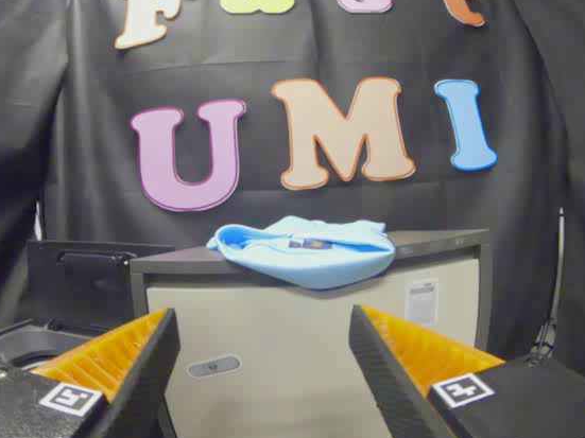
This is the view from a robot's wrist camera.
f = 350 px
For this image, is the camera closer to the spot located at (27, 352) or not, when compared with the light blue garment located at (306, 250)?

No

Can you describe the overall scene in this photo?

A gripper with orange ridged fingers faces a low beige cabinet with a dark frame, and a light blue cloth item rests on top. Behind it hangs a black curtain decorated with large colorful letters, including a purple U, an orange M and a blue I.

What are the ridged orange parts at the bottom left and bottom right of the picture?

The gripper's fingers

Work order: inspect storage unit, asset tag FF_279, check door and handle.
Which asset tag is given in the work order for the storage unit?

The asset tag is FF_279.

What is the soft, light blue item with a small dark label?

A folded piece of fabric, possibly a garment

